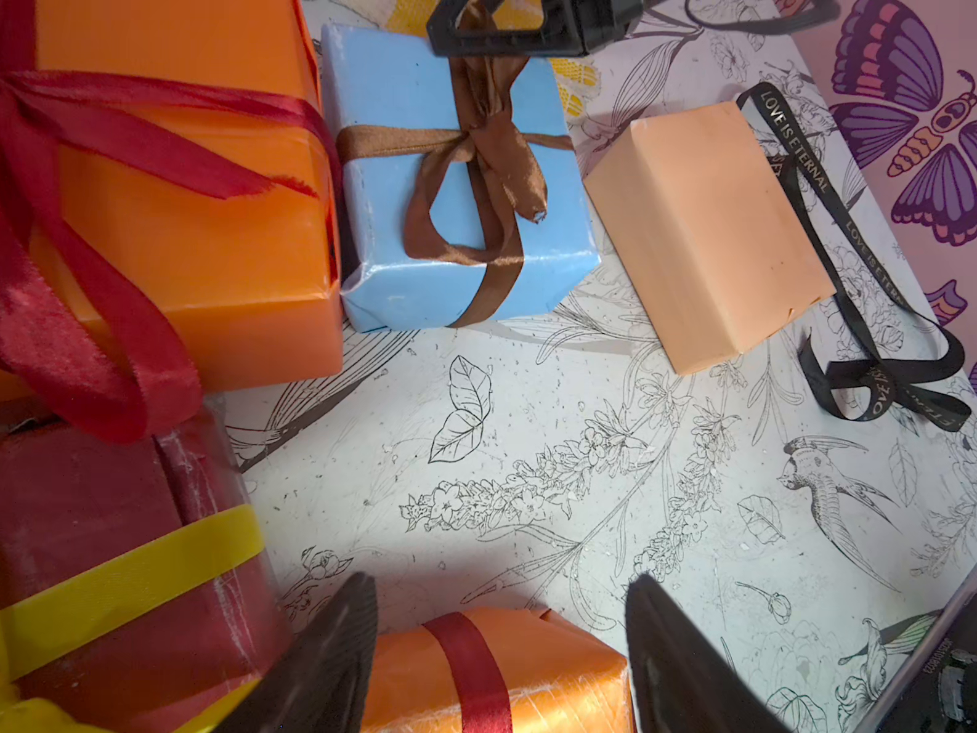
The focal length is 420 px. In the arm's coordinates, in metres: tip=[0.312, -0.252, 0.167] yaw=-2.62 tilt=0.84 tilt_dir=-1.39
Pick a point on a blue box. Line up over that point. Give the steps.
Blue box: at (387, 80)
Spot straight below the gripper: (408, 542)
Offset right in the picture ~ -0.036 m
Offset up in the picture ~ 0.209 m
Picture right, in the arm's axes = (cos(yaw), sin(yaw)) = (cos(-2.62), sin(-2.62)) = (-0.867, -0.498)
Picture up, in the arm's axes = (-sin(yaw), cos(yaw)) = (0.498, -0.867)
Move = offset right * picture right + offset up * picture up = -0.036 * (-0.867, -0.498) + 0.209 * (0.498, -0.867) = (0.135, -0.163) m
Target = tip + move = (0.312, -0.252) + (0.135, -0.163) = (0.447, -0.415) m
Length of the move = sqrt(0.135**2 + (-0.163)**2) = 0.212 m
Lined up to begin with (within 0.02 m)? 0.212 >= 0.02, so no
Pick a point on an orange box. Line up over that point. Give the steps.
Orange box: at (235, 263)
Spot straight below the gripper: (408, 542)
Offset right in the picture ~ -0.077 m
Offset up in the picture ~ 0.090 m
Picture right, in the arm's axes = (cos(yaw), sin(yaw)) = (cos(-2.62), sin(-2.62)) = (-0.867, -0.498)
Picture up, in the arm's axes = (-sin(yaw), cos(yaw)) = (0.498, -0.867)
Move = offset right * picture right + offset up * picture up = -0.077 * (-0.867, -0.498) + 0.090 * (0.498, -0.867) = (0.112, -0.040) m
Target = tip + move = (0.312, -0.252) + (0.112, -0.040) = (0.424, -0.292) m
Length of the move = sqrt(0.112**2 + (-0.040)**2) = 0.119 m
Lined up to begin with (within 0.02 m)? 0.119 >= 0.02, so no
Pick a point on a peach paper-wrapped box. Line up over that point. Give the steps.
Peach paper-wrapped box: at (728, 275)
Spot straight below the gripper: (408, 542)
Offset right in the picture ~ 0.197 m
Offset up in the picture ~ 0.159 m
Picture right, in the arm's axes = (cos(yaw), sin(yaw)) = (cos(-2.62), sin(-2.62)) = (-0.867, -0.498)
Picture up, in the arm's axes = (-sin(yaw), cos(yaw)) = (0.498, -0.867)
Move = offset right * picture right + offset up * picture up = 0.197 * (-0.867, -0.498) + 0.159 * (0.498, -0.867) = (-0.092, -0.236) m
Target = tip + move = (0.312, -0.252) + (-0.092, -0.236) = (0.220, -0.488) m
Length of the move = sqrt((-0.092)**2 + (-0.236)**2) = 0.253 m
Lined up to begin with (within 0.02 m)? 0.253 >= 0.02, so no
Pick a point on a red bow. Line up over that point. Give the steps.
Red bow: at (13, 109)
Spot straight below the gripper: (408, 542)
Offset right in the picture ~ -0.135 m
Offset up in the picture ~ 0.120 m
Picture right, in the arm's axes = (cos(yaw), sin(yaw)) = (cos(-2.62), sin(-2.62)) = (-0.867, -0.498)
Picture up, in the arm's axes = (-sin(yaw), cos(yaw)) = (0.498, -0.867)
Move = offset right * picture right + offset up * picture up = -0.135 * (-0.867, -0.498) + 0.120 * (0.498, -0.867) = (0.177, -0.037) m
Target = tip + move = (0.312, -0.252) + (0.177, -0.037) = (0.489, -0.289) m
Length of the move = sqrt(0.177**2 + (-0.037)**2) = 0.181 m
Lined up to begin with (within 0.02 m)? 0.181 >= 0.02, so no
